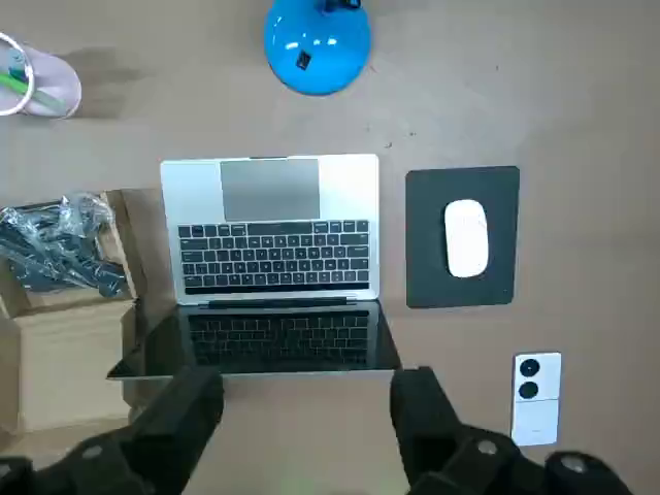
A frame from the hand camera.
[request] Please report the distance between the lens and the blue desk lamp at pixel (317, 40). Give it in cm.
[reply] I'd estimate 51.4cm.
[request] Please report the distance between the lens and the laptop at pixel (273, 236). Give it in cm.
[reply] I'd estimate 58.0cm.
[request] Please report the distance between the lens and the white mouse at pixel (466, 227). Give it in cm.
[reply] I'd estimate 55.7cm.
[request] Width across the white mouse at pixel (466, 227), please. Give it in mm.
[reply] 56mm wide.
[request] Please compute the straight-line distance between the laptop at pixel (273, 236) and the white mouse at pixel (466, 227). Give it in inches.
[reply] Around 10.8in, point to point.
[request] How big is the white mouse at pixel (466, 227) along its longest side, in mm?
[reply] It measures roughly 111mm.
